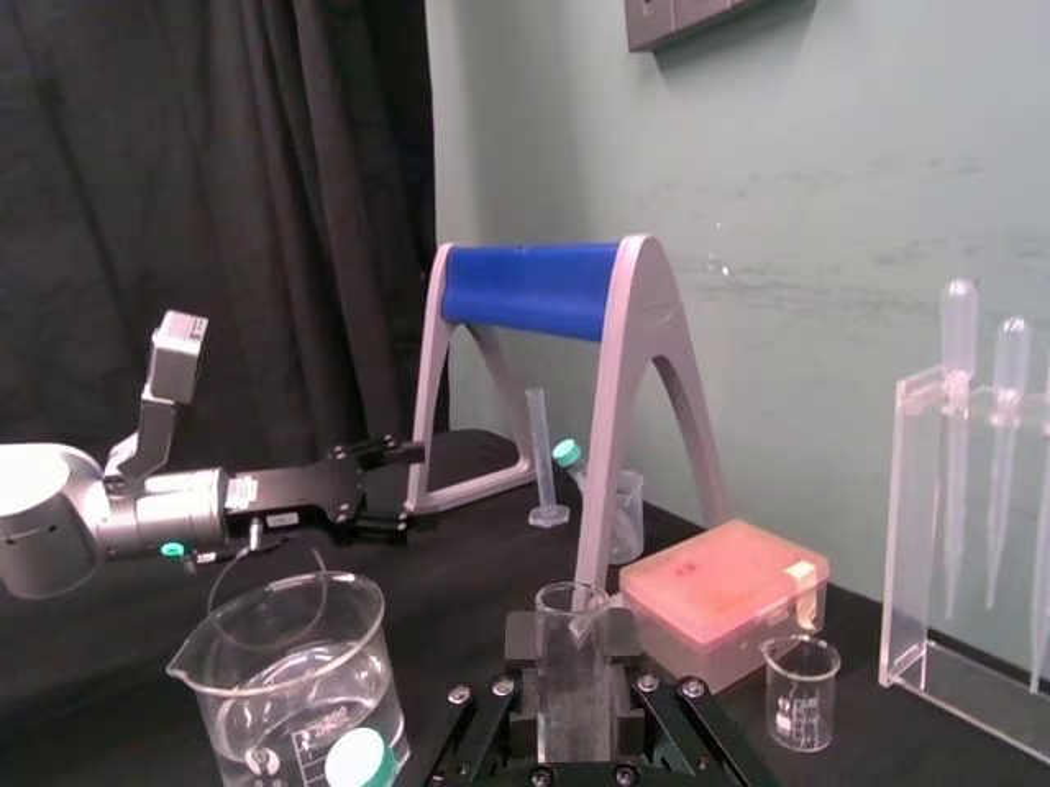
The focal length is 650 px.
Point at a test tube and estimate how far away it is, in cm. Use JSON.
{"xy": [548, 515], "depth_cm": 64.4}
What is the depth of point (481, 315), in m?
0.587
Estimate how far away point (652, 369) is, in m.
0.993
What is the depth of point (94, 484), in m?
0.432
